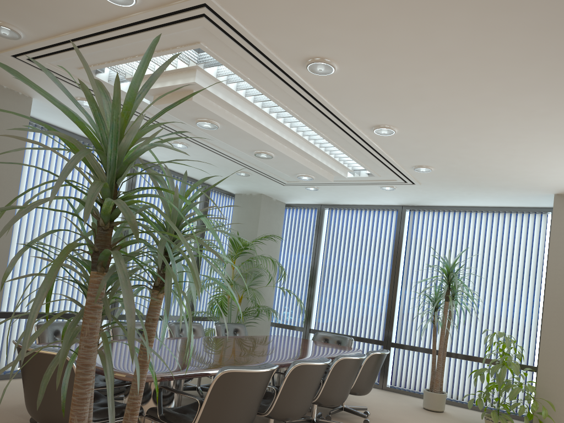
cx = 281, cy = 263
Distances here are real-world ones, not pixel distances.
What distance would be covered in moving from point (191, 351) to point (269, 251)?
7281 mm

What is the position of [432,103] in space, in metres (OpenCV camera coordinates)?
(1.20, -1.27, 3.88)

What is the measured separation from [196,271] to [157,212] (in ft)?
22.0

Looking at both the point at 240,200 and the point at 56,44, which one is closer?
the point at 56,44

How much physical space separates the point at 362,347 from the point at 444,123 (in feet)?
15.7

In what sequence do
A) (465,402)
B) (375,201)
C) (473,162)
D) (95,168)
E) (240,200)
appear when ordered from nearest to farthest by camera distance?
(95,168)
(473,162)
(465,402)
(375,201)
(240,200)

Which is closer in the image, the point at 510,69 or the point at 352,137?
the point at 510,69

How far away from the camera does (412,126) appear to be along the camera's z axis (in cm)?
445

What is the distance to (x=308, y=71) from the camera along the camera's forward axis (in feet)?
11.8

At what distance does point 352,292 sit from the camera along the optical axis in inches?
335

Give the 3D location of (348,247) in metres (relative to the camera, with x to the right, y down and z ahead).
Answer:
(1.19, -0.29, 8.65)

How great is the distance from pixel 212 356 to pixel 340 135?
252 centimetres

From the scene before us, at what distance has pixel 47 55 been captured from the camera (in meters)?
3.85

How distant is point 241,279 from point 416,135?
463cm

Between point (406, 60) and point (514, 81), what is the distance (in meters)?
0.79

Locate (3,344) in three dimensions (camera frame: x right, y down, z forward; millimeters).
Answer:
(-3230, 944, 5634)

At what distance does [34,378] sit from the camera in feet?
10.5

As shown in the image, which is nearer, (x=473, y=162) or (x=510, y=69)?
(x=510, y=69)

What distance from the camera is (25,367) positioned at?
324cm

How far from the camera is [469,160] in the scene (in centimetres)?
522

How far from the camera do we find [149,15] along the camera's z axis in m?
3.05

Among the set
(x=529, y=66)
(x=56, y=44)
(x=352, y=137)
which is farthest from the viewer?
(x=352, y=137)

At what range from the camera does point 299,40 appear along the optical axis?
3.16m
